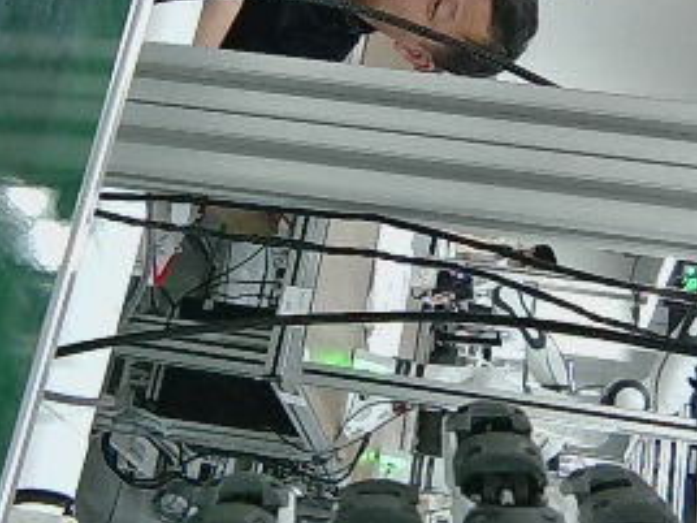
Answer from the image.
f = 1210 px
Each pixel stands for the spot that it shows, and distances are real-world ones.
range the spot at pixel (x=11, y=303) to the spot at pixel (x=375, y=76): 24.5 centimeters
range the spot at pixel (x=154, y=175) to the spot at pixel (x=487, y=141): 14.3 centimeters
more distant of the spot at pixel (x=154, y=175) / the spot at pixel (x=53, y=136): the spot at pixel (x=154, y=175)
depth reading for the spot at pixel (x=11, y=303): 31.3 centimeters
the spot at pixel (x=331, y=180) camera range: 51.2 centimeters
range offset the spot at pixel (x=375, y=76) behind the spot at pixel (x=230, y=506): 35.0 centimeters
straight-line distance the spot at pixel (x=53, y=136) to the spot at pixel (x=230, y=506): 18.1 centimeters
